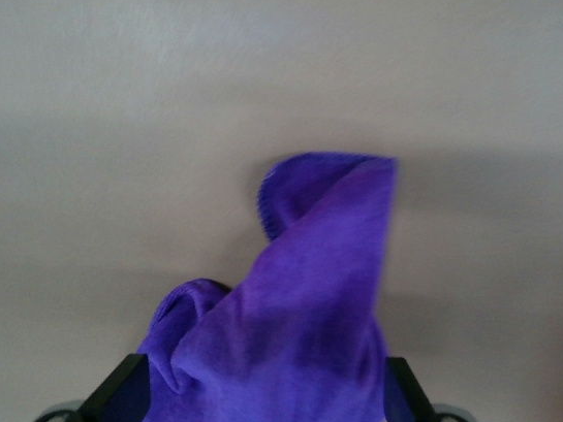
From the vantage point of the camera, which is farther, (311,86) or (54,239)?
(54,239)

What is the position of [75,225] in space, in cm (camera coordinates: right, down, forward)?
(-11.5, 0.8, 22.8)

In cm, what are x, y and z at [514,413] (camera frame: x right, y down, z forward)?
(14.6, 12.7, 23.9)

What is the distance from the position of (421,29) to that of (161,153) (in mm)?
143

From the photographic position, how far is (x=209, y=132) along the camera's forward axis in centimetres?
20.8

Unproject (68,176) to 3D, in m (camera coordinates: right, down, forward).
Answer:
(-0.115, -0.018, 0.220)

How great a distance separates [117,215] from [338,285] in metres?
0.13

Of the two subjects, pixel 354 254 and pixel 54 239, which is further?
pixel 54 239

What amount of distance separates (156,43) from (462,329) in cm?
22.6

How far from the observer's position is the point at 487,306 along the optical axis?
222mm

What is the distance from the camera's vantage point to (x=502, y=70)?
7.39 inches

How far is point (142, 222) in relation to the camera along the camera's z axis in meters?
0.22

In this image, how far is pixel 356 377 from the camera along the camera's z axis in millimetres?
202

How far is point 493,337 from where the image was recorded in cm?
22.7

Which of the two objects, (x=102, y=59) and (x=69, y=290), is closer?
(x=102, y=59)

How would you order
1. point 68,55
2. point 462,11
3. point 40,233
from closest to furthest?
point 462,11 < point 68,55 < point 40,233

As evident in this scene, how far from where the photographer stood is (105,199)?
0.22m

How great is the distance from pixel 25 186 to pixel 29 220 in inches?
0.77

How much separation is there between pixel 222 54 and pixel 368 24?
7.1 cm

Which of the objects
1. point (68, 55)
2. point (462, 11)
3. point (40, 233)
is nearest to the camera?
point (462, 11)

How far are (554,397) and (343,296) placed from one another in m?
0.16

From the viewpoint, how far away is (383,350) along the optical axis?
0.739 ft

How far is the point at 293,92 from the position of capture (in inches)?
7.83
